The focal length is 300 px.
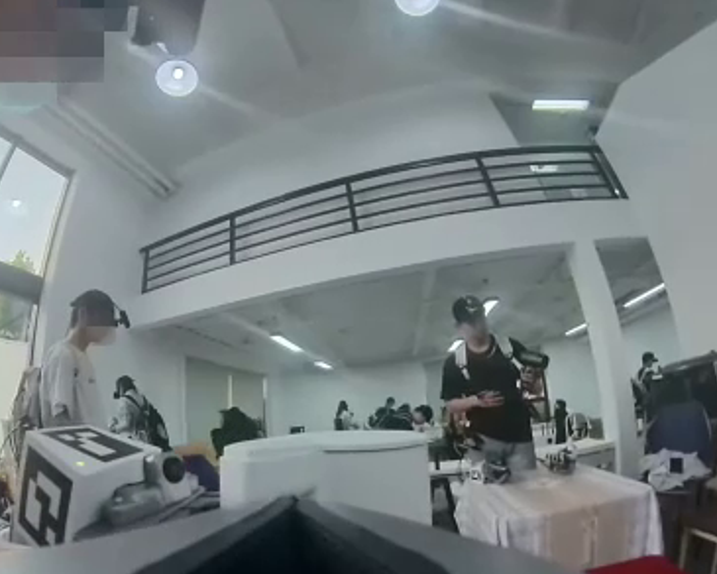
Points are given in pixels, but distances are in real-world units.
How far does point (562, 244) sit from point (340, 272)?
7.298 feet

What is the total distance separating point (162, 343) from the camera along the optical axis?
376.4cm

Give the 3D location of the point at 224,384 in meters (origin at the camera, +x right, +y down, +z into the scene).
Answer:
(-2.528, 1.789, 5.024)

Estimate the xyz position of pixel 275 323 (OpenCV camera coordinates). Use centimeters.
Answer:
(-129.3, 54.8, 452.5)

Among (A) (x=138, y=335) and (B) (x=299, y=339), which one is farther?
(B) (x=299, y=339)

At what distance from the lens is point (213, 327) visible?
438.1 centimetres

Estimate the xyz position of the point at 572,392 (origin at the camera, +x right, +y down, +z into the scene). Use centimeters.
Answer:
(434.9, 184.4, 516.9)

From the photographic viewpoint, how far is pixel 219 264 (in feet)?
11.718

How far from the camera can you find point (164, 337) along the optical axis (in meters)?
3.835

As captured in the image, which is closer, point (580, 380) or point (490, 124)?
point (490, 124)

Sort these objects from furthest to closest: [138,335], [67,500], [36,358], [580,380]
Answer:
1. [580,380]
2. [138,335]
3. [36,358]
4. [67,500]

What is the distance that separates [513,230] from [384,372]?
3757mm

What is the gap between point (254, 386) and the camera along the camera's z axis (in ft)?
18.690

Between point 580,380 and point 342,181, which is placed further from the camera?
point 580,380

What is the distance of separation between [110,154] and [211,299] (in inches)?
105.14

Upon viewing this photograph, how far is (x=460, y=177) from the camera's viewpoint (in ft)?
11.208

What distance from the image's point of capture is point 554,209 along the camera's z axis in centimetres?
285.0

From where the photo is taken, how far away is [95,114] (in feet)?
9.901

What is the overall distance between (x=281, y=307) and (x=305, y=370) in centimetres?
234.2

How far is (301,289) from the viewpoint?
10.408 ft

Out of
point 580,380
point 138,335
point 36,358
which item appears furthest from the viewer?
point 580,380

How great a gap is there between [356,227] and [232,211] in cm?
170.1

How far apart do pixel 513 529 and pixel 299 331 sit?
4435 mm
